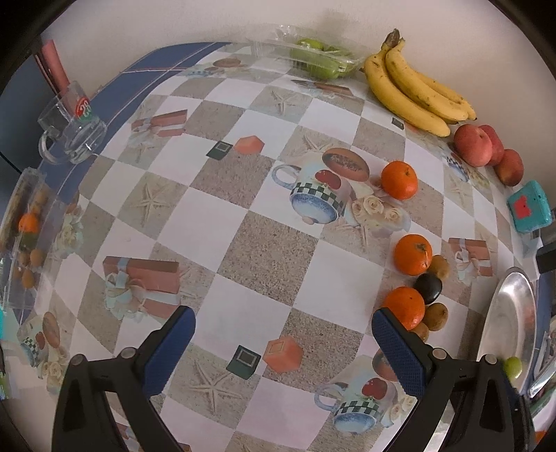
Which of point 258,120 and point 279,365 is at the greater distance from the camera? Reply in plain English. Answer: Point 258,120 lies farther out.
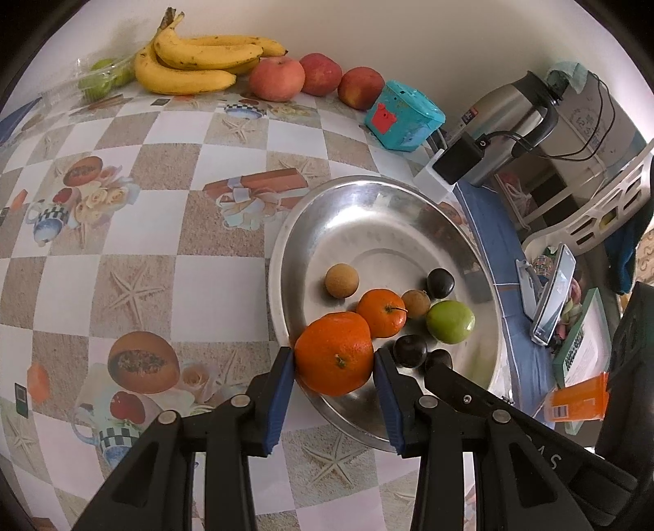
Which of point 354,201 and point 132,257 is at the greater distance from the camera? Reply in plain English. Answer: Point 354,201 lies farther out.
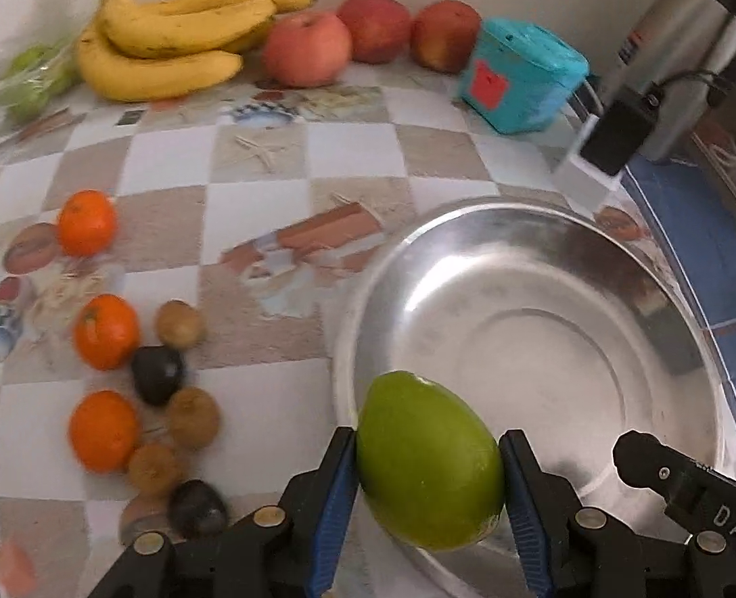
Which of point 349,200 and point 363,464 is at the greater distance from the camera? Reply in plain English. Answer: Point 349,200 lies farther out.
